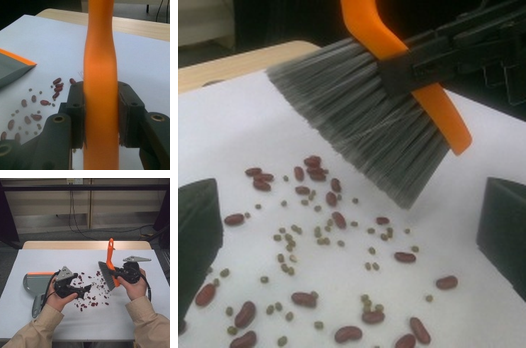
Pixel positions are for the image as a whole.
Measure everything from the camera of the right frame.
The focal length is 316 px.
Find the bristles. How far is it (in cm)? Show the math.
Location: (374, 124)
Endpoints: (306, 55), (429, 178)
Apparent size = √((429 − 306)² + (178 − 55)²) = 174 px
Real size ≈ 11.9 cm
Depth = focal length × real size ÷ apparent size = 316 × 11.9 ÷ 174 = 21.6 cm
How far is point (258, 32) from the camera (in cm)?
141.6
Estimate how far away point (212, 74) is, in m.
0.467
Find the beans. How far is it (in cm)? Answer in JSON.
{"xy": [316, 232], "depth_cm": 24.4}
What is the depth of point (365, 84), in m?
0.191
